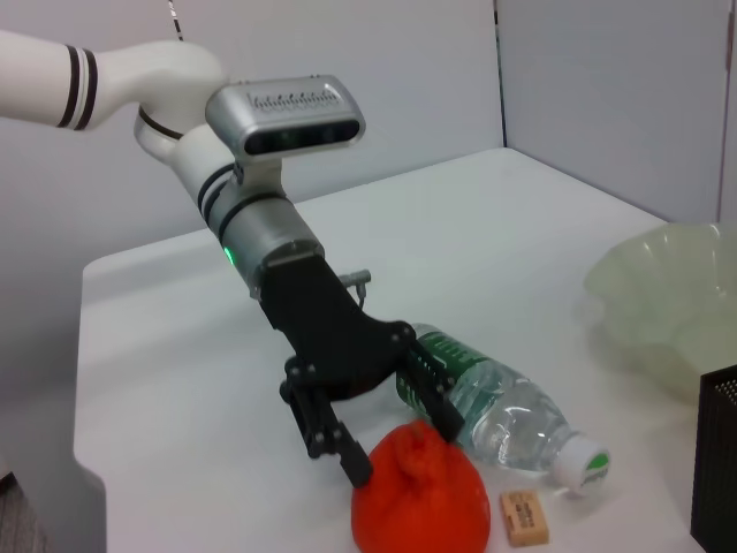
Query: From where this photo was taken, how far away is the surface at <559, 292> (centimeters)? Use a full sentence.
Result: The depth of the surface at <559, 292> is 63.9 cm.
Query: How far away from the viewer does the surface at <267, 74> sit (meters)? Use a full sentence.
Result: In this image, the depth of the surface at <267, 74> is roughly 0.866 m.
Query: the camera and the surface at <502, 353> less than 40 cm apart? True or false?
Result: false
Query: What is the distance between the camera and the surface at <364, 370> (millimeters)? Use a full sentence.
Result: The distance from the camera to the surface at <364, 370> is 400 mm.
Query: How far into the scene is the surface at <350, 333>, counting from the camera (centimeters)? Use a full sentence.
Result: The surface at <350, 333> appears at a camera distance of 41.6 cm.
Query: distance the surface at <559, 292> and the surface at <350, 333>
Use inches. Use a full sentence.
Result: Measured in 3D, the distance from the surface at <559, 292> to the surface at <350, 333> is 11.4 in.
